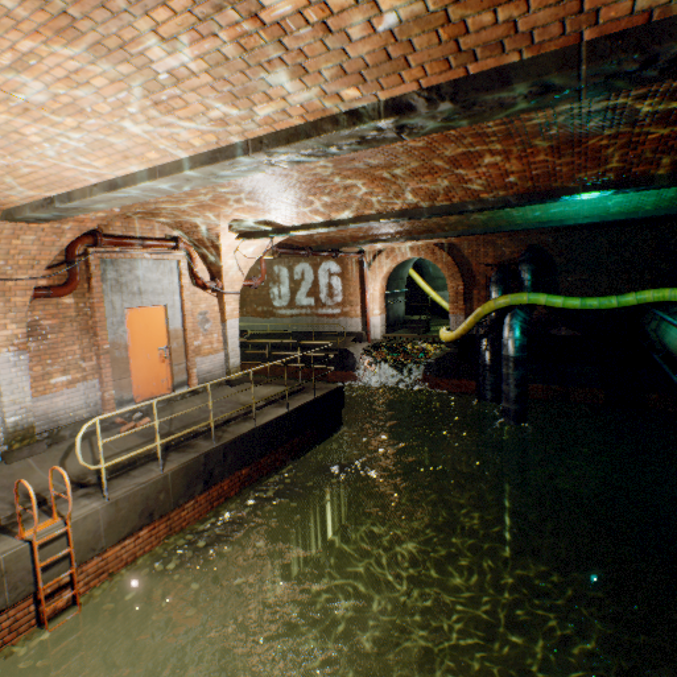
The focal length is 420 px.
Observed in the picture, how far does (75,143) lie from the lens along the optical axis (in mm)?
3855

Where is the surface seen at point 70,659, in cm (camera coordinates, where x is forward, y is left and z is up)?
(599, 382, -455)

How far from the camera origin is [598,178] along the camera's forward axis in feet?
21.4

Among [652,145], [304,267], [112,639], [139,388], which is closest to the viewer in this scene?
[652,145]

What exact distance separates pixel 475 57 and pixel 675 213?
1044 cm

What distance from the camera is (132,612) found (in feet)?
22.4

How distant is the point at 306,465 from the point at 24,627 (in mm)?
6697

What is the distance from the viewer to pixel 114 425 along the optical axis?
8569 mm

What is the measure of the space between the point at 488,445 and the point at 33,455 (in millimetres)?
12917

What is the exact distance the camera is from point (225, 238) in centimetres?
999

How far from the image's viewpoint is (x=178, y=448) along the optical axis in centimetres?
840

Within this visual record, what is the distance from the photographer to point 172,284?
9.88 m

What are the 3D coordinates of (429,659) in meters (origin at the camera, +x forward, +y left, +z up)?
(9.54, -1.98, -7.00)

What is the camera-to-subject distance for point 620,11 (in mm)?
2228

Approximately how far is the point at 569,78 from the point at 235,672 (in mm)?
10751

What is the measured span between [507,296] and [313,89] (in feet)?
39.6

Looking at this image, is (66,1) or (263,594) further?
(263,594)

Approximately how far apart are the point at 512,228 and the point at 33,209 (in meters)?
11.1

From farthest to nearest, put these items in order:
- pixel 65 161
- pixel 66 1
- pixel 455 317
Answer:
1. pixel 455 317
2. pixel 65 161
3. pixel 66 1

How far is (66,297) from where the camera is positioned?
7.86 m

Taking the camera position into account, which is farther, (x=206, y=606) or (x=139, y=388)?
(x=139, y=388)

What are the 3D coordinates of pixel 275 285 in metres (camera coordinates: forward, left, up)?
(22.12, 3.37, 2.83)

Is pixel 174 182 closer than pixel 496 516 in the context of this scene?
Yes
